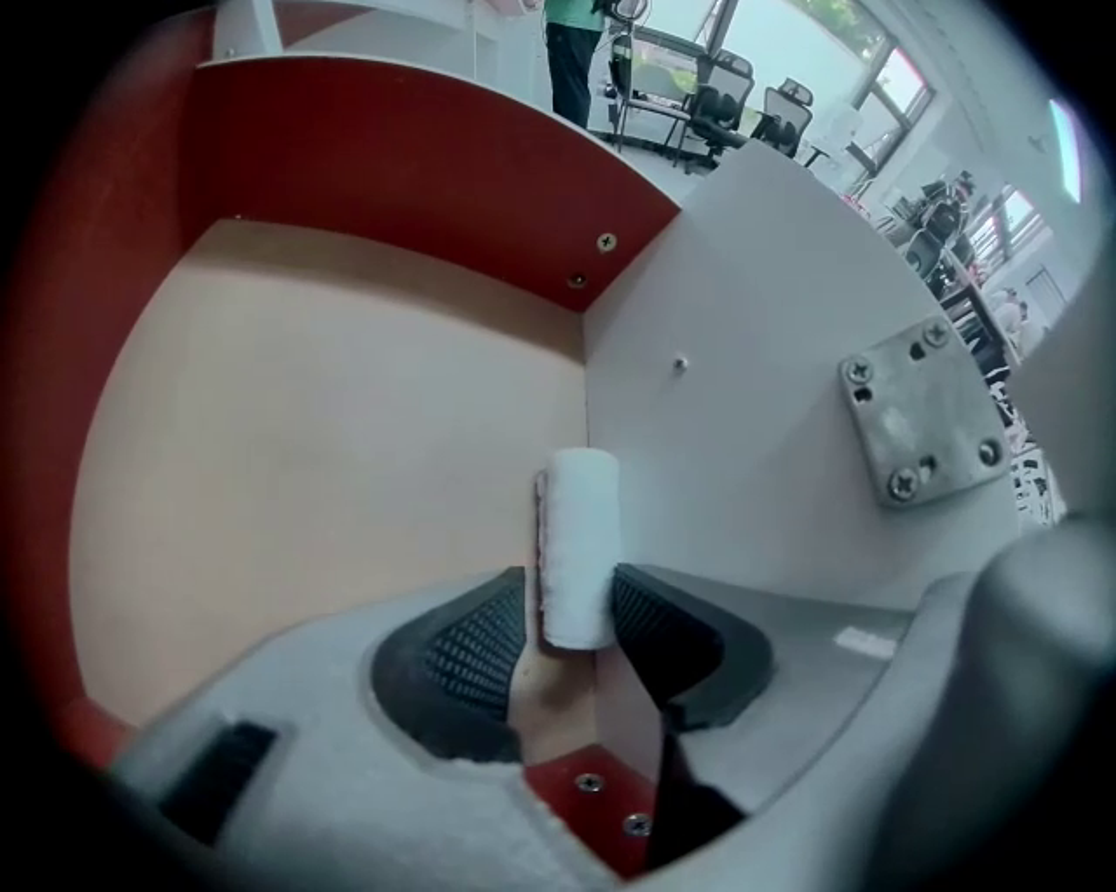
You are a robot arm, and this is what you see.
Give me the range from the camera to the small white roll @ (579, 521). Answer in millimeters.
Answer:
102 mm.
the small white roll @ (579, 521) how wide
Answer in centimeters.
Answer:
3.5 cm.
